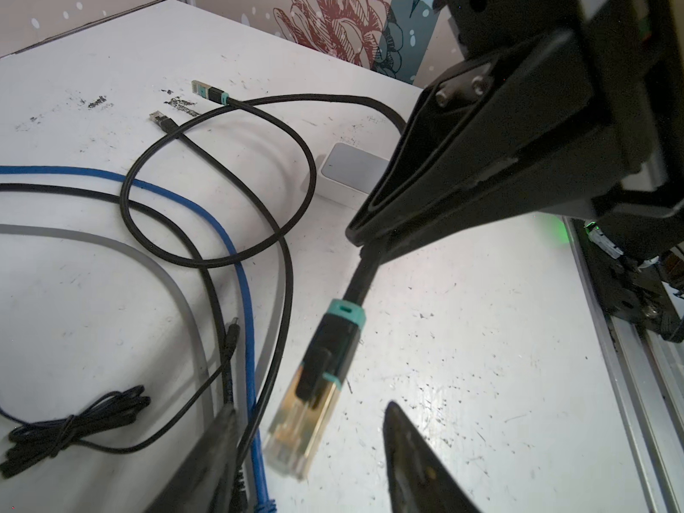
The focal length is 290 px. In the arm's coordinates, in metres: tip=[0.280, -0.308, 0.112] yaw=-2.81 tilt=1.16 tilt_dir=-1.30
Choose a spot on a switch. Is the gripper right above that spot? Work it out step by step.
Switch: at (348, 171)
Spot straight below the gripper: (305, 417)
Error right in the image ≈ 0.057 m
Error up in the image ≈ 0.230 m
Image right, in the arm's axes = (cos(yaw), sin(yaw)) = (cos(-2.81), sin(-2.81)) = (-0.946, -0.326)
Image up, in the arm's axes = (-sin(yaw), cos(yaw)) = (0.326, -0.946)
Move = error right × image right + error up × image up = 0.057 × (-0.946, -0.326) + 0.230 × (0.326, -0.946) = (0.021, -0.236) m
Target = tip + move = (0.280, -0.308) + (0.021, -0.236) = (0.301, -0.544) m
Length of the move = √(0.021² + (-0.236)²) = 0.237 m
Lined up (within 0.02 m)? 0.237 ≥ 0.02, so no
